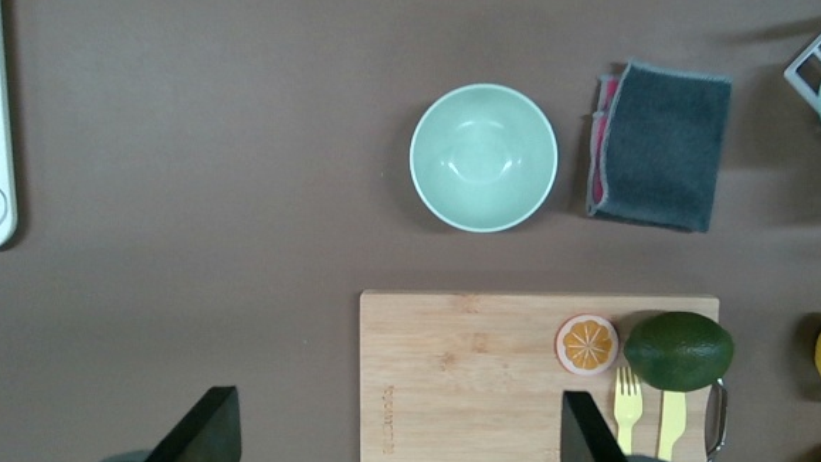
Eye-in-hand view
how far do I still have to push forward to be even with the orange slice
Something like 0.323m.

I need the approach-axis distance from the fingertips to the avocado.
0.271m from the fingertips.

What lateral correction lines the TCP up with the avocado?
Probably 0.206m right.

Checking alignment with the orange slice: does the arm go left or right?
Right, I think.

